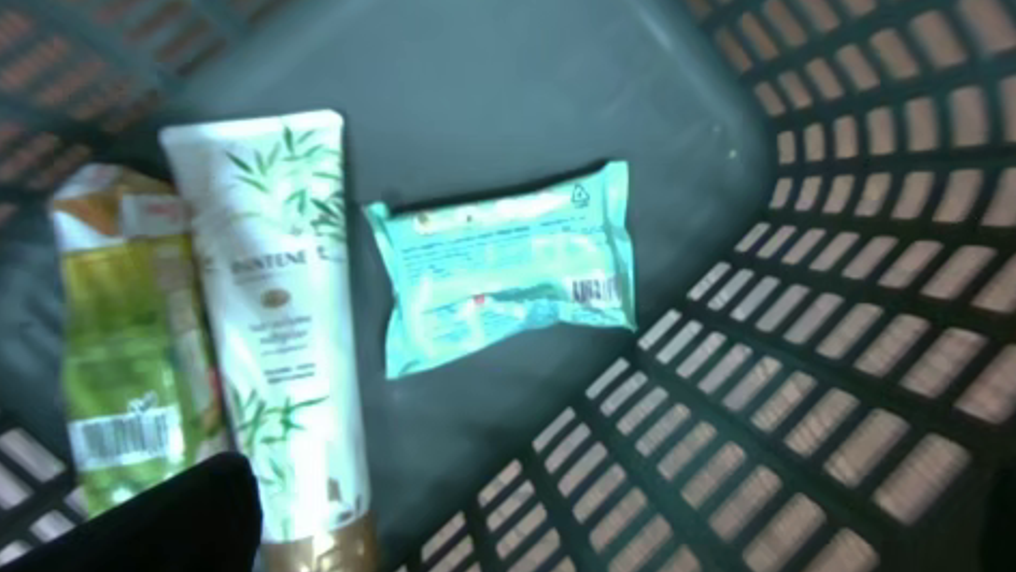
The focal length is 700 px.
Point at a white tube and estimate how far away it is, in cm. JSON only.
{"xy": [257, 166], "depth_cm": 31.2}
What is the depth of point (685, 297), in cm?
36.6
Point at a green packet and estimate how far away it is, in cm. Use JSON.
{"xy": [506, 265], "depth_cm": 33.9}
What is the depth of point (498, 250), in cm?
33.8
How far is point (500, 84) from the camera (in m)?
0.36
